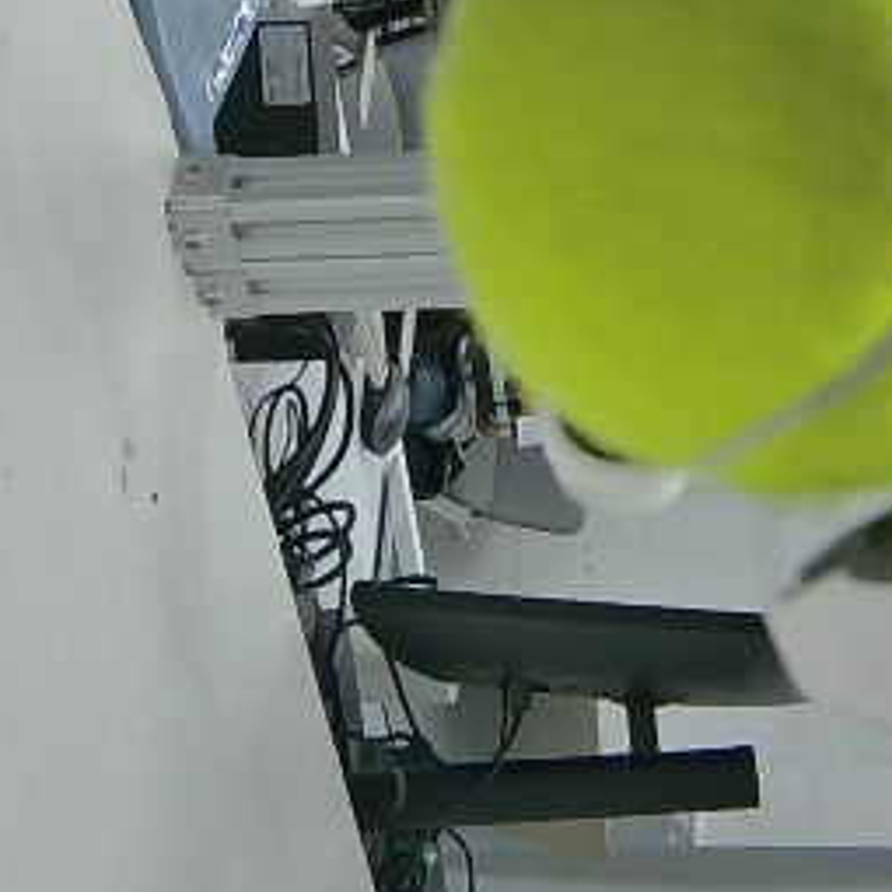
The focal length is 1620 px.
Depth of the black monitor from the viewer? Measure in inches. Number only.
37.6
